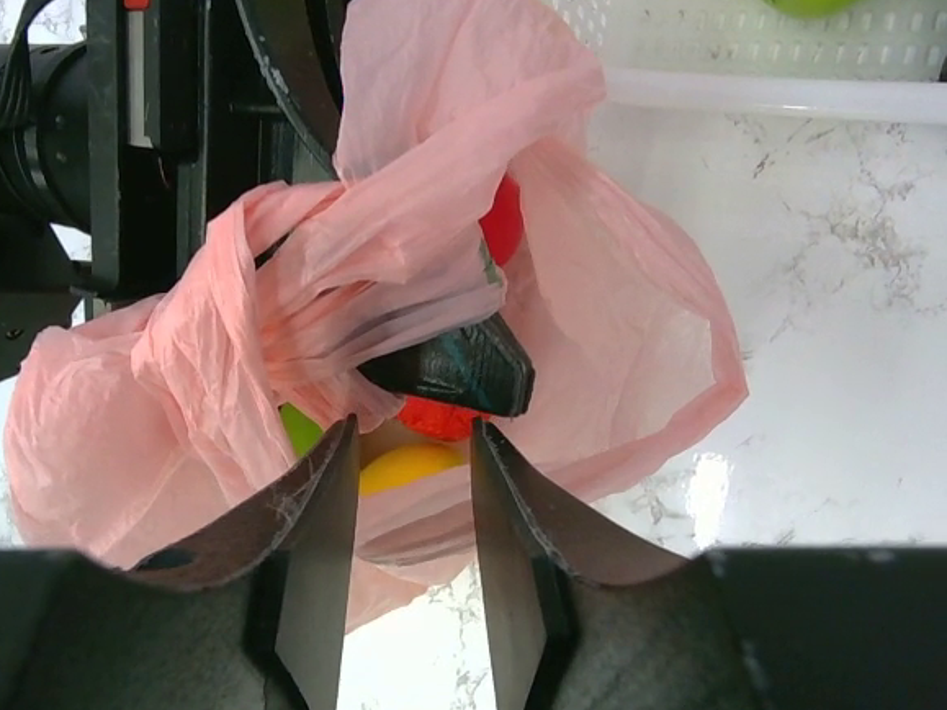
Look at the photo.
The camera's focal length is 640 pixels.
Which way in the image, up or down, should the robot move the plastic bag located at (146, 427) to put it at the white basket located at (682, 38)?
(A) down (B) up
(B)
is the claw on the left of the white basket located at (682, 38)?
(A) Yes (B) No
(A)
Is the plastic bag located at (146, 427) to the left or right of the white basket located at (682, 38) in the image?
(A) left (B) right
(A)
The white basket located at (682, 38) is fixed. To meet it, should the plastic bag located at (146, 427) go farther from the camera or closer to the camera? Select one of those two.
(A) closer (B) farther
(B)
